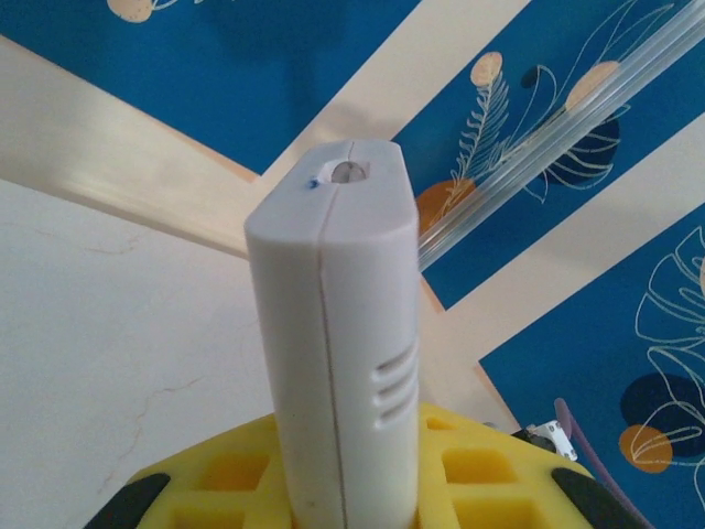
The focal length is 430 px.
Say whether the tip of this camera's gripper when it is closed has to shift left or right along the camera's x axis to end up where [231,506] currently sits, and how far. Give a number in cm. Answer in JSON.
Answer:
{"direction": "left", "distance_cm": 1.8}

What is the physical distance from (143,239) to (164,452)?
26.4cm

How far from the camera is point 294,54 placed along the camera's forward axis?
0.478 metres

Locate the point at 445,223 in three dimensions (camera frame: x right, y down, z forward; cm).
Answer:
(17.9, -7.9, 84.1)

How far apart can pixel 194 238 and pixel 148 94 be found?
0.217 meters

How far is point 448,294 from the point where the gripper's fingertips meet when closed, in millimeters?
760

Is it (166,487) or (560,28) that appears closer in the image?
(166,487)

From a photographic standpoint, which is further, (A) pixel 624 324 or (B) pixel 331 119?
(A) pixel 624 324

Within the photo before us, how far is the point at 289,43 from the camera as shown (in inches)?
18.37

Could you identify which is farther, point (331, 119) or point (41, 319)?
point (331, 119)

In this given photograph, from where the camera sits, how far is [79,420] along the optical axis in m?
0.328

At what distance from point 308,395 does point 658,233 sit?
30.12 inches

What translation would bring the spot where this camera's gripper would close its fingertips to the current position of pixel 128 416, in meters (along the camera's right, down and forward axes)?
(-0.189, 0.092, 0.265)

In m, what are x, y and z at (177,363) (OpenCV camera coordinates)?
(-0.176, 0.100, 0.434)

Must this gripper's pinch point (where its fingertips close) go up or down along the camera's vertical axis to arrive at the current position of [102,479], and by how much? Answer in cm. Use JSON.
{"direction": "down", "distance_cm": 12.2}

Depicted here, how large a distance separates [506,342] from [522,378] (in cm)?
6.5

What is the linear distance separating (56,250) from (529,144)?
2.380 feet

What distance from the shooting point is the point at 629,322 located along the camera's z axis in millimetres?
645

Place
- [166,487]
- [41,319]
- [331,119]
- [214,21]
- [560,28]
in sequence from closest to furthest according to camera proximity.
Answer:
[166,487]
[41,319]
[214,21]
[331,119]
[560,28]

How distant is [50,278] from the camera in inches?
15.36

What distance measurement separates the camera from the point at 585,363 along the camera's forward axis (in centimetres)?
66.7

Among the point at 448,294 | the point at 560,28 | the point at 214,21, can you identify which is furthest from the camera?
the point at 448,294

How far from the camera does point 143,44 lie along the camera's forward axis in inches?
16.17

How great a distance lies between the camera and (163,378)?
0.410m

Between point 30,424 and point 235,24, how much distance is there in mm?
391

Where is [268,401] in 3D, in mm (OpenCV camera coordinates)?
(-97, 158, 495)

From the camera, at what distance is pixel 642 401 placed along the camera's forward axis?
2.007 feet
